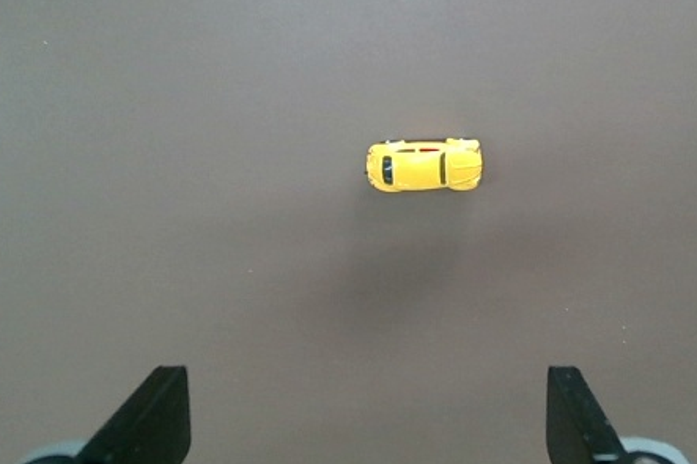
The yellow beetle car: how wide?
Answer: I'd estimate 1.7 inches.
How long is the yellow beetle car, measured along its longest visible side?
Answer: It measures roughly 4.1 inches.
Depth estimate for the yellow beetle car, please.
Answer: 21.4 inches, roughly.
